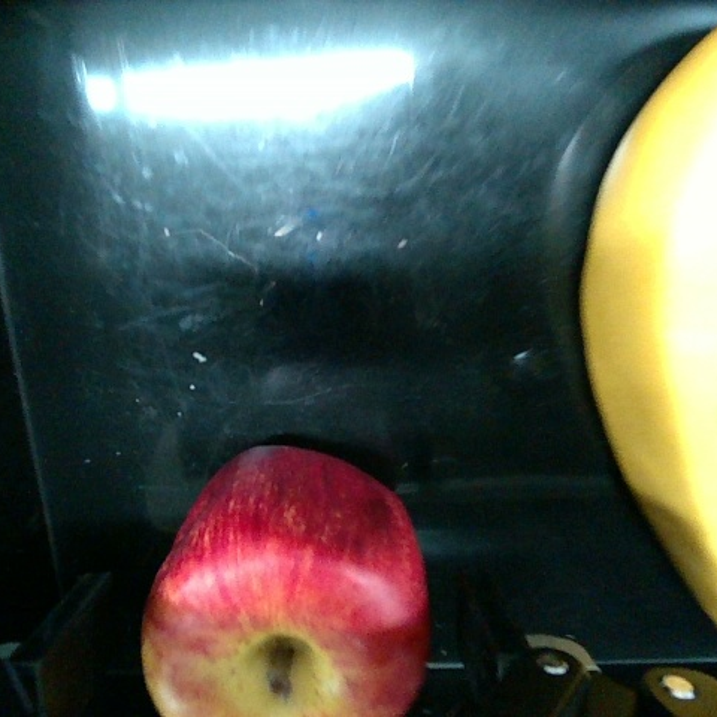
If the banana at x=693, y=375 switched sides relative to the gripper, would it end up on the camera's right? No.
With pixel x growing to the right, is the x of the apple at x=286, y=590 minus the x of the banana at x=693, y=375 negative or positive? Negative.
